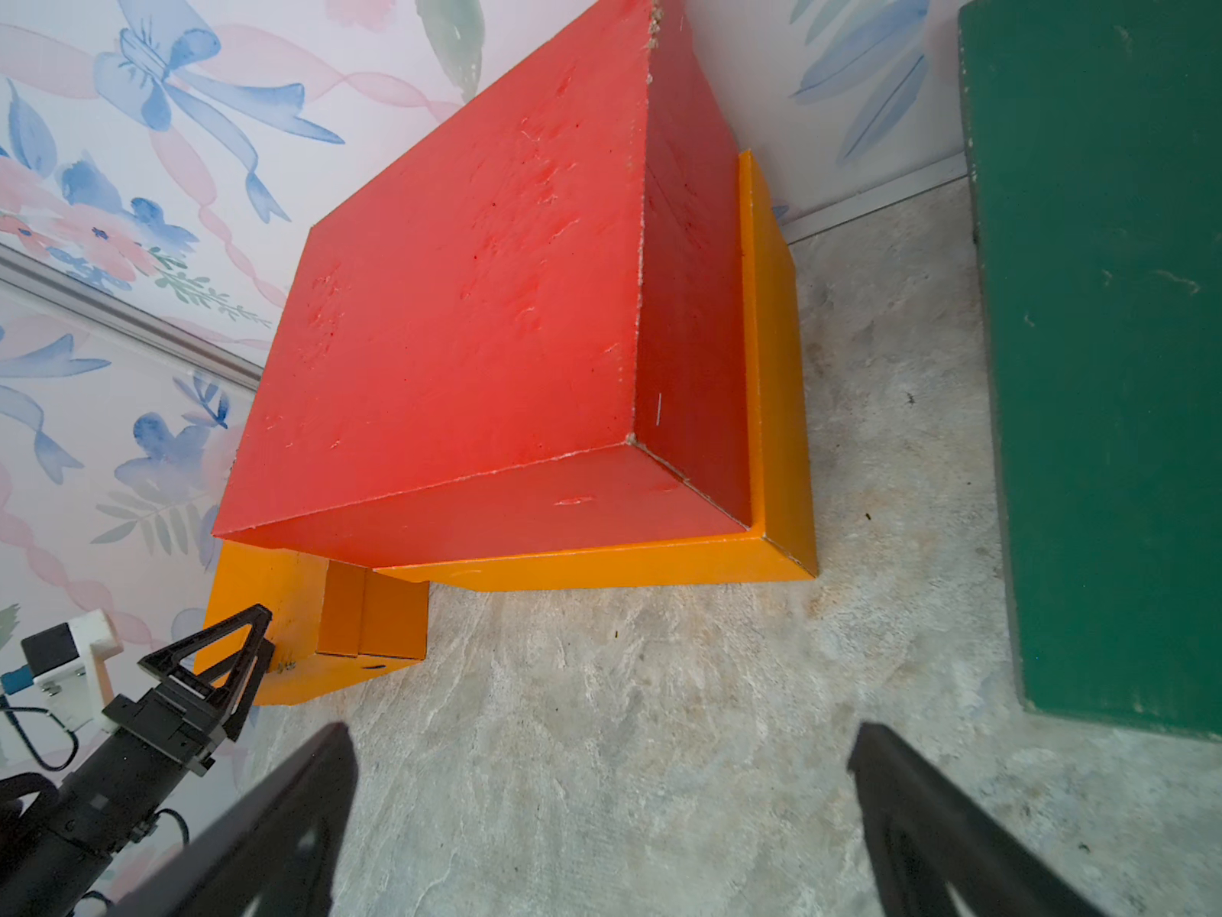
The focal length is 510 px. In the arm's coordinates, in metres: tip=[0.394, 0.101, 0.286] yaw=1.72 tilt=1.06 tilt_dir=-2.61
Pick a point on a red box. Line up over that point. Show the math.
Red box: at (504, 393)
Where the gripper would land: (876, 749)
Gap right in the picture ≈ -0.081 m
Gap up in the picture ≈ 0.123 m
Picture right, in the arm's axes = (cos(yaw), sin(yaw)) = (cos(1.72), sin(1.72)) = (-0.149, 0.989)
Picture up, in the arm's axes = (-sin(yaw), cos(yaw)) = (-0.989, -0.149)
Move = gap right × picture right + gap up × picture up = -0.081 × (-0.149, 0.989) + 0.123 × (-0.989, -0.149) = (-0.110, -0.098) m
Goal = tip + move = (0.394, 0.101) + (-0.110, -0.098) = (0.284, 0.003) m
Distance to move = √((-0.110)² + (-0.098)²) = 0.147 m
Lined up before moving (within 0.02 m)? 0.147 ≥ 0.02, so no
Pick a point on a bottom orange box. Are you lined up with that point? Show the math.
Bottom orange box: at (774, 552)
Where the gripper would land: (876, 749)
Gap right in the picture ≈ -0.019 m
Gap up in the picture ≈ 0.088 m
Picture right, in the arm's axes = (cos(yaw), sin(yaw)) = (cos(1.72), sin(1.72)) = (-0.149, 0.989)
Picture up, in the arm's axes = (-sin(yaw), cos(yaw)) = (-0.989, -0.149)
Move = gap right × picture right + gap up × picture up = -0.019 × (-0.149, 0.989) + 0.088 × (-0.989, -0.149) = (-0.084, -0.032) m
Goal = tip + move = (0.394, 0.101) + (-0.084, -0.032) = (0.310, 0.069) m
Distance to move = √((-0.084)² + (-0.032)²) = 0.090 m
Lined up (within 0.02 m)? 0.090 ≥ 0.02, so no
